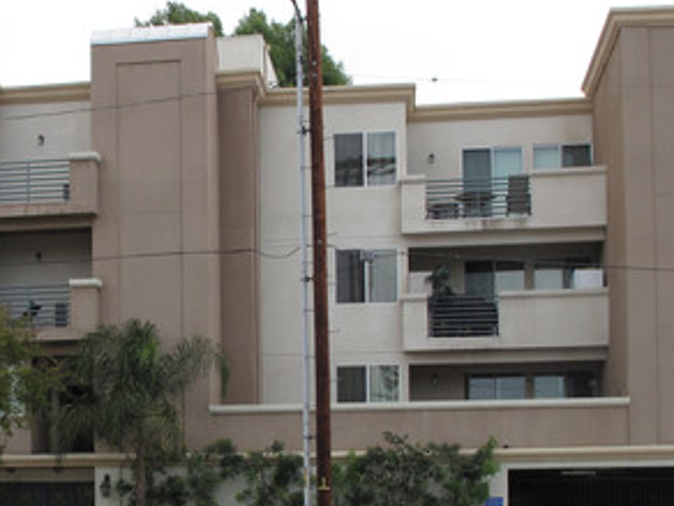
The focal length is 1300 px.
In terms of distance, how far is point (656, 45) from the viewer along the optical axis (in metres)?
29.7

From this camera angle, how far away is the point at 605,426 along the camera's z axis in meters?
28.9

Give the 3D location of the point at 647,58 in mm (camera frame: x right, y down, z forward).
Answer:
(6720, -4217, 29688)

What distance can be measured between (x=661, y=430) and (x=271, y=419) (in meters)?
8.38

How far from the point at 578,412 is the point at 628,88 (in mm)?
7143

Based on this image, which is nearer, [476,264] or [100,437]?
[100,437]

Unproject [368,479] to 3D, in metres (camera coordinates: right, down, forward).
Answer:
(0.66, 4.86, 28.08)

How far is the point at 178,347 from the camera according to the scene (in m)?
28.7

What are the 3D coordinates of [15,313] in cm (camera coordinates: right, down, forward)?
(-787, 146, 3129)

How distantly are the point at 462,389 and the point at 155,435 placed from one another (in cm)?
847

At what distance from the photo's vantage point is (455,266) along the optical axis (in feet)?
108

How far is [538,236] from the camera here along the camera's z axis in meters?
31.9

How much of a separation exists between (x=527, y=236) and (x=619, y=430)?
540cm

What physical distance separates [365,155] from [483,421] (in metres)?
7.56

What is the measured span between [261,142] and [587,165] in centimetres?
803

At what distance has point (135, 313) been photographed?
97.9ft

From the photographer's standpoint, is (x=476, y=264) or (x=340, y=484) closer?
(x=340, y=484)

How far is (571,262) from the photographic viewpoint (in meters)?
33.1

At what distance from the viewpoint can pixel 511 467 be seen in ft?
95.5

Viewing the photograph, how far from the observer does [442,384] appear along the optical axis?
32.6 meters
